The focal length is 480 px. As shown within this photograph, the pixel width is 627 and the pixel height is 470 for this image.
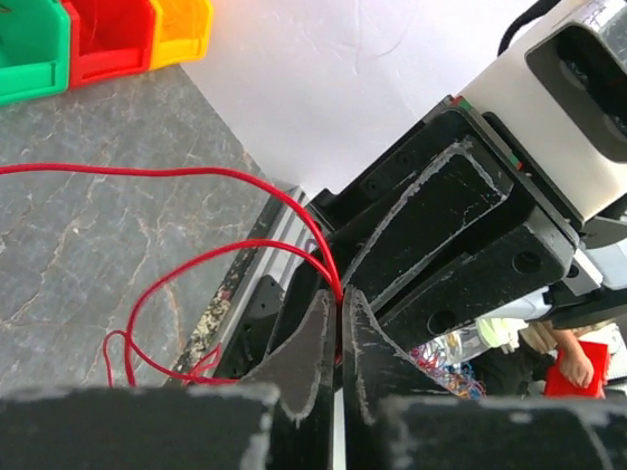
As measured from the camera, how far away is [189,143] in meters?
0.616

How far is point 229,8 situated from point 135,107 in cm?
20.0

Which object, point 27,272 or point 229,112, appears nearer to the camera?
point 27,272

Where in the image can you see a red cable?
[87,168]

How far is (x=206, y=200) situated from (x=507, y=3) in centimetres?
44.0

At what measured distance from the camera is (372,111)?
0.690 metres

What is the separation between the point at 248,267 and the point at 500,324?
497 millimetres

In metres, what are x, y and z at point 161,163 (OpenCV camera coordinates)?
(-0.173, -0.082, 0.563)

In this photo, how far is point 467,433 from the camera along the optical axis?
0.031 m

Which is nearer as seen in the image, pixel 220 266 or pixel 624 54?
pixel 624 54

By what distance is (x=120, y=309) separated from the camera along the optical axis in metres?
0.452

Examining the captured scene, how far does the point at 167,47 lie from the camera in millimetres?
576

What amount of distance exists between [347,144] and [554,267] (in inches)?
24.14

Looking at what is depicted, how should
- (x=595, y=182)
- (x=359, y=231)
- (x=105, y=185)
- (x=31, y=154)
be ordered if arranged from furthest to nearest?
1. (x=105, y=185)
2. (x=31, y=154)
3. (x=359, y=231)
4. (x=595, y=182)

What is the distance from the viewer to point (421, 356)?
818 mm

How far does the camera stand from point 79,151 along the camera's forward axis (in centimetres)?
48.0

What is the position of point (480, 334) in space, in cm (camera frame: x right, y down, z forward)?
(31.1, 18.5, 87.5)

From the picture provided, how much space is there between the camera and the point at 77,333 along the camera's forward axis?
0.411 meters

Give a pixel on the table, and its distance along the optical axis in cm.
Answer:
(32, 260), 40.3 cm
